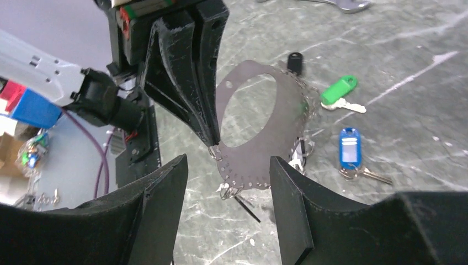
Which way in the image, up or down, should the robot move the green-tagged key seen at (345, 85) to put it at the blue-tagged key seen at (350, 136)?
down
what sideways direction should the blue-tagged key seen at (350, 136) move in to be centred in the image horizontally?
left
